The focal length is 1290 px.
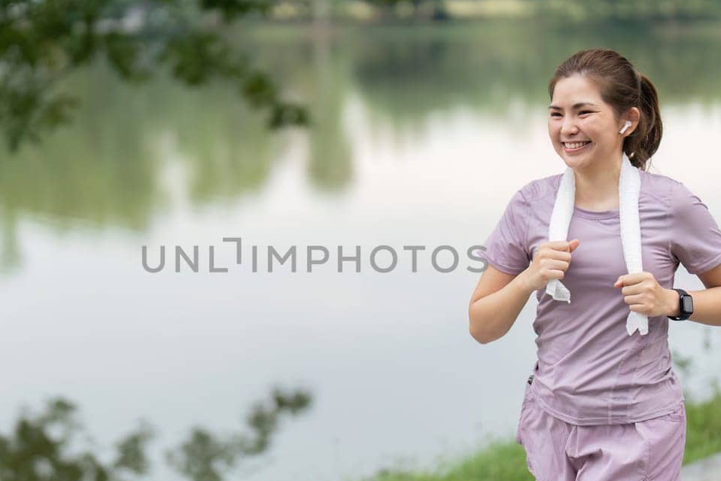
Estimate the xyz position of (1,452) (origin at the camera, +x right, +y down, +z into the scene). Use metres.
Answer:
(-2.44, 1.44, 8.70)

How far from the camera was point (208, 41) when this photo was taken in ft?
36.9

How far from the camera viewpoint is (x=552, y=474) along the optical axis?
3111mm

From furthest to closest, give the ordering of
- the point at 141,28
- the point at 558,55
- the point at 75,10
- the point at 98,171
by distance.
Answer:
1. the point at 558,55
2. the point at 98,171
3. the point at 141,28
4. the point at 75,10

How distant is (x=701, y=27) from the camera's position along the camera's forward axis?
6777 centimetres

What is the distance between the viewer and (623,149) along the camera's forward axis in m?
3.16

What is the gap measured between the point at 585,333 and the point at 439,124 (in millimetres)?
30901

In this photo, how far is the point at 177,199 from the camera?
21.2m

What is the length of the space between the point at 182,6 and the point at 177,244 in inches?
214

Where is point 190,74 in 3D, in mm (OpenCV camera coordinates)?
(-1461, -1425, 11064)

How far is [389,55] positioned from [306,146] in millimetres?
33322

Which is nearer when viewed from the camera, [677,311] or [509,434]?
[677,311]

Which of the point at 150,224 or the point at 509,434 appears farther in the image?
the point at 150,224

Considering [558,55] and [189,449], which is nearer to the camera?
[189,449]

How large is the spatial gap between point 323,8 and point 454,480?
70.6 metres

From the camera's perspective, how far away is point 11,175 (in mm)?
23404

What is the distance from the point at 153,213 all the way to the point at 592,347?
56.8 feet

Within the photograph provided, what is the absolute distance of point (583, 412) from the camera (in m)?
3.04

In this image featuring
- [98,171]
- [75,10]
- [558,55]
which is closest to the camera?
[75,10]

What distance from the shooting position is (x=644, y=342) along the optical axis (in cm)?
302

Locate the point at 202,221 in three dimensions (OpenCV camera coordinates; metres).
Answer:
(-2.41, -0.29, 19.66)

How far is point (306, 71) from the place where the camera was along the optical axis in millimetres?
51037

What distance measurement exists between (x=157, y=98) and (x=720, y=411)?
1284 inches
